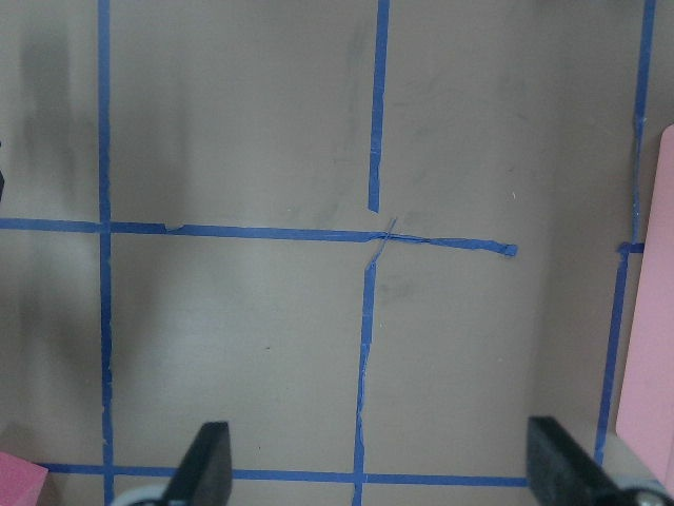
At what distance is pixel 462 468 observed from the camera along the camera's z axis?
47.8 centimetres

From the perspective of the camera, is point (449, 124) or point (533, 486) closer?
point (533, 486)

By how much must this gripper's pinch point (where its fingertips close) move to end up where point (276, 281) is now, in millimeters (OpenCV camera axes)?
(-69, -32, 291)

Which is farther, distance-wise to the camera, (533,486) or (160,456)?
(160,456)

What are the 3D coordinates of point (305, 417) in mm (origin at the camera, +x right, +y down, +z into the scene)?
(-31, 157, 469)

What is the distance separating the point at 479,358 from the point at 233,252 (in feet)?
0.827

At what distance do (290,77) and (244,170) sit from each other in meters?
0.090

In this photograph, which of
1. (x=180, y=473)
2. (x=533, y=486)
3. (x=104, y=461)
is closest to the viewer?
(x=180, y=473)

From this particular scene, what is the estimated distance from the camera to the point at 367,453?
475 millimetres

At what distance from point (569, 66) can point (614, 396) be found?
0.313m

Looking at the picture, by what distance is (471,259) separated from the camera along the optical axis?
17.80 inches

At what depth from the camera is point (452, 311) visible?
1.503 ft

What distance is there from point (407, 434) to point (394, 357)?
0.078 metres

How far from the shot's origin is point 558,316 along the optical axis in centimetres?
46.1

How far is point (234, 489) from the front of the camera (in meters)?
0.477

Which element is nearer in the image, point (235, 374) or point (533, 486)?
point (533, 486)

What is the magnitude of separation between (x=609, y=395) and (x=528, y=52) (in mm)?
331

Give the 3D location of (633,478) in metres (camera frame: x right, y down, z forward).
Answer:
(0.293, 0.222, 0.482)

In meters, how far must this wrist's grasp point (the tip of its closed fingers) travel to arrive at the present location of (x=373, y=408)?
0.322

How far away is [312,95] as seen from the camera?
0.431 m

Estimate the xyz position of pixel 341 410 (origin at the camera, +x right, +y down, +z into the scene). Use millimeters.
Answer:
(3, 149, 469)

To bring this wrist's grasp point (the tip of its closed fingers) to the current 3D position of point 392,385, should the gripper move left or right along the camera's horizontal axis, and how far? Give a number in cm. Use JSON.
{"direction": "right", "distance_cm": 3.9}

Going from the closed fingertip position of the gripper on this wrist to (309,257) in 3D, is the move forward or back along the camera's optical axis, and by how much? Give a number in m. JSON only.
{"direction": "forward", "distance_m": 0.289}

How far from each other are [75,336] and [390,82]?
0.370 meters

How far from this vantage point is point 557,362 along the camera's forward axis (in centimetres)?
46.6

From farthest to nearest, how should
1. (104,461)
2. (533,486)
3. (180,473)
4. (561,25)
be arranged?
(104,461) → (561,25) → (533,486) → (180,473)

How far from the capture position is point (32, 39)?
1.381 ft
